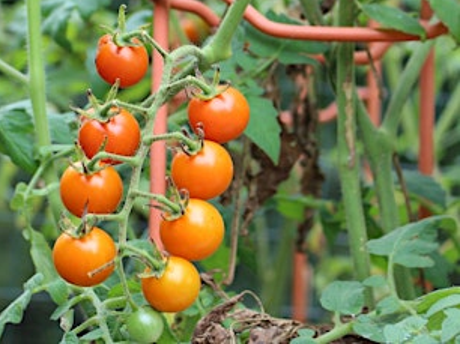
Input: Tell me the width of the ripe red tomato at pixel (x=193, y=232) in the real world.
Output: The width of the ripe red tomato at pixel (x=193, y=232) is 27 mm.
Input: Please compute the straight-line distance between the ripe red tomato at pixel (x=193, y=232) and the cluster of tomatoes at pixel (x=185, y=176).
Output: Between the ripe red tomato at pixel (x=193, y=232) and the cluster of tomatoes at pixel (x=185, y=176), the distance is 25 mm.
